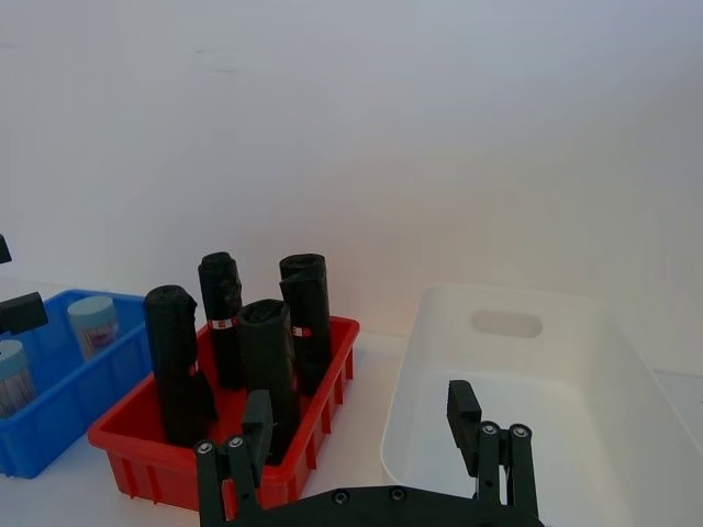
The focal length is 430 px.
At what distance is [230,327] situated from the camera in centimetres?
47.4

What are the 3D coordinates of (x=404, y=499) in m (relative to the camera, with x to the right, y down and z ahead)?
(0.014, 0.062, 0.113)

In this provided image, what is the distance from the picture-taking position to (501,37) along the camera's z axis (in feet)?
1.466

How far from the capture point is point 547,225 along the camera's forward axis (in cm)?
50.3

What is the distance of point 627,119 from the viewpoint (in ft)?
1.445

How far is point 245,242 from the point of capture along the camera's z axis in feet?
2.070

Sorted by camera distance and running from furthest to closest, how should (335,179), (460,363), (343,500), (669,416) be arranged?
(335,179) > (460,363) > (669,416) > (343,500)

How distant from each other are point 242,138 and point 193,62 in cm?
11.3

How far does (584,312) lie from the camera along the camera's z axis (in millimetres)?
458

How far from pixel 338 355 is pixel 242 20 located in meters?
0.412

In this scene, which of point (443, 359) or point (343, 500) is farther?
point (443, 359)

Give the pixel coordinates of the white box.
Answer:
(410, 406)

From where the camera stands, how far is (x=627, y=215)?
47.4cm

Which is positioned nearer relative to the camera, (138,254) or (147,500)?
(147,500)

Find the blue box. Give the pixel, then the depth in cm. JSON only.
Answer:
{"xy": [66, 385], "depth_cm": 41.0}

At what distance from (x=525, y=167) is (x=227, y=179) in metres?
0.385

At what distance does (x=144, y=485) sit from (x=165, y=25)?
52.7 centimetres

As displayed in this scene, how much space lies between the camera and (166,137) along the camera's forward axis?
23.75 inches

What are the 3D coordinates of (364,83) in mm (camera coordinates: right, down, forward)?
(17, -210, 504)
